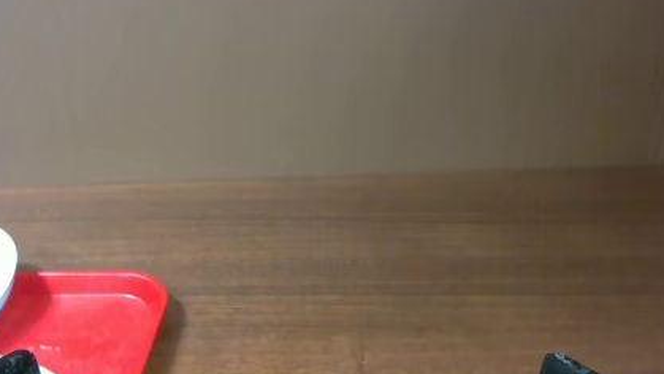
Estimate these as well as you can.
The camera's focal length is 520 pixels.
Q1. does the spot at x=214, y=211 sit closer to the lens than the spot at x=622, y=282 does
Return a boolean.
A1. false

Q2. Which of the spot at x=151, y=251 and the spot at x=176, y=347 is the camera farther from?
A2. the spot at x=151, y=251

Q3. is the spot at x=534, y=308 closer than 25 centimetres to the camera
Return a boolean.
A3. false

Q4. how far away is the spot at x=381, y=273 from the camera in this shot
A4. 45.1 centimetres

